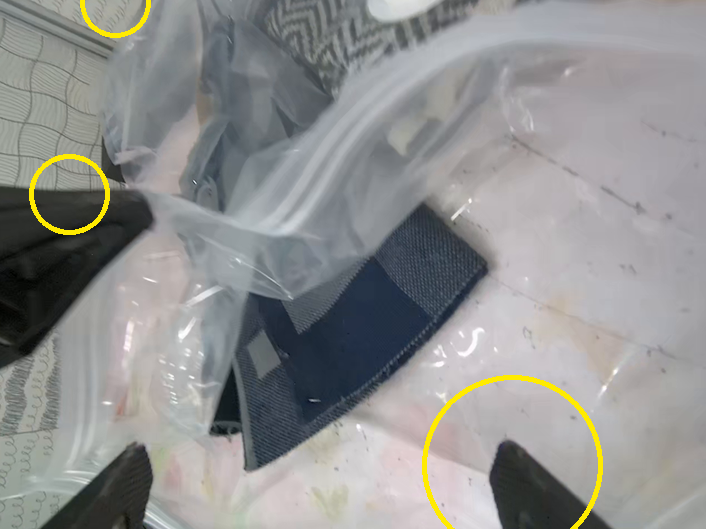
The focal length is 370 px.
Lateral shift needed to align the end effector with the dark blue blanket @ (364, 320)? Right 0.029 meters.
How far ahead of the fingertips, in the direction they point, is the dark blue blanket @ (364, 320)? 0.133 meters.
